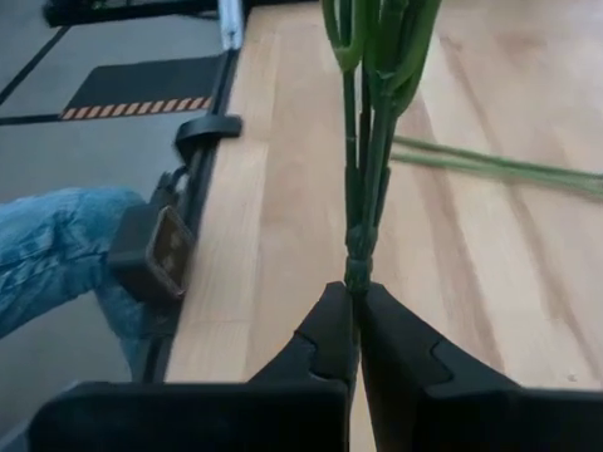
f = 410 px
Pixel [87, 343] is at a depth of 1.162 m.
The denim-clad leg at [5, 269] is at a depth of 0.516 m.
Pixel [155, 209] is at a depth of 0.245 m.
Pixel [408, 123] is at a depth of 0.349 m.
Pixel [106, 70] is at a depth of 2.263 m.
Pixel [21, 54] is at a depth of 2.534 m.
